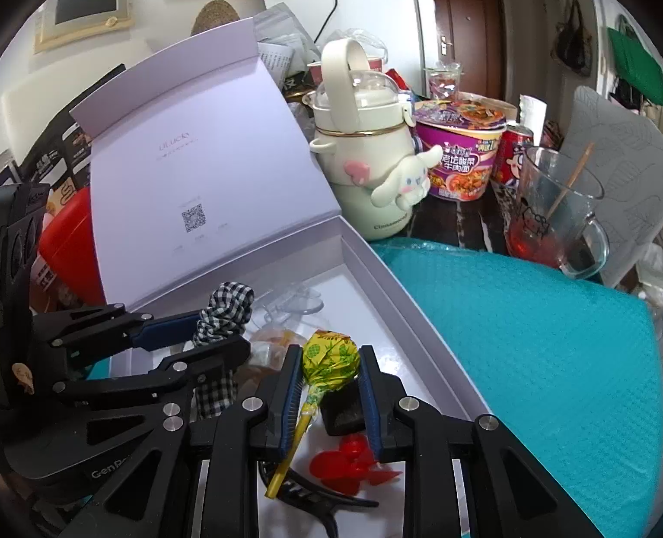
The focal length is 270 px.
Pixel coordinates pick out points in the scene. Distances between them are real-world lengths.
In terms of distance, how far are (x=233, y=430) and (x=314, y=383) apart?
46mm

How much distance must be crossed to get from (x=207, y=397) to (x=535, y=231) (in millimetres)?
278

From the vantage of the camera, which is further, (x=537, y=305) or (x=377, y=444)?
(x=537, y=305)

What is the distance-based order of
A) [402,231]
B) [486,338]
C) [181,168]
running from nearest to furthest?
1. [486,338]
2. [181,168]
3. [402,231]

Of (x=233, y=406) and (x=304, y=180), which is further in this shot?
(x=304, y=180)

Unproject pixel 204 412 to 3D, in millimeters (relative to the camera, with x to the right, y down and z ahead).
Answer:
(-67, 75, 113)

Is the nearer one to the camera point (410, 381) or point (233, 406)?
point (233, 406)

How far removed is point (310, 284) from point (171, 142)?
0.192 meters

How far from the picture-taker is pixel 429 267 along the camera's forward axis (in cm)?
22.2

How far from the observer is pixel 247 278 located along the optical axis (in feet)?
0.687

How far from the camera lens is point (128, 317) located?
0.401 feet

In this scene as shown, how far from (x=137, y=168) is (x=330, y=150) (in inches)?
7.22

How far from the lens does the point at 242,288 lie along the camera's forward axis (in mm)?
156

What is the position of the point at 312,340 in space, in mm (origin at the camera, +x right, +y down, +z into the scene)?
(-8, 31, 111)

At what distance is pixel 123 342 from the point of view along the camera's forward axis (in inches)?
4.57

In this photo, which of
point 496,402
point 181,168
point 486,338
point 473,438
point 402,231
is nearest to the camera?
point 473,438

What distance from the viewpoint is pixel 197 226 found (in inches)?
7.49

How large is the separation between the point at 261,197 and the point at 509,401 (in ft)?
0.787

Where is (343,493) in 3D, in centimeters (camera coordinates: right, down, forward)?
(0.7, 13.0, 11.3)

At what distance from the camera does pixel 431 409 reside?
72 millimetres

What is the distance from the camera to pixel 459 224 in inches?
10.96

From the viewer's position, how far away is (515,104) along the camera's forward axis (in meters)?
2.148

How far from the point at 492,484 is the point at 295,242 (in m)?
0.194
